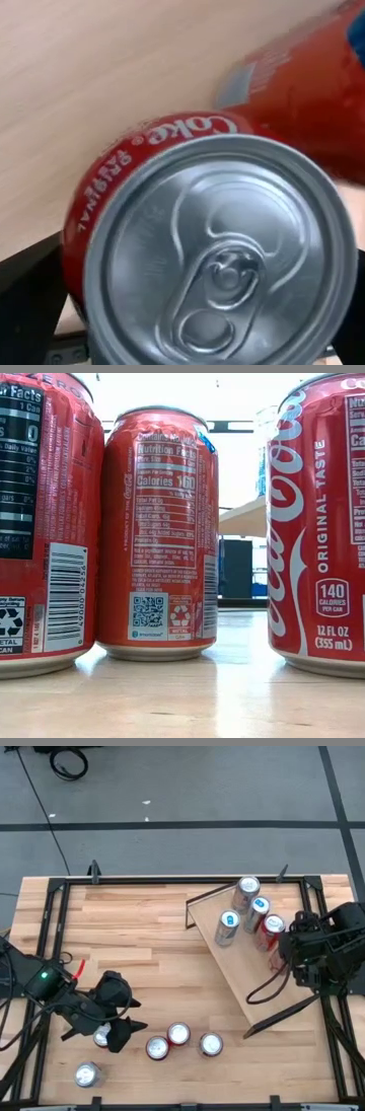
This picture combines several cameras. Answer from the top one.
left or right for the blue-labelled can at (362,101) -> right
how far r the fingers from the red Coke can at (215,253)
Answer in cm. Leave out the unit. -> 4.2
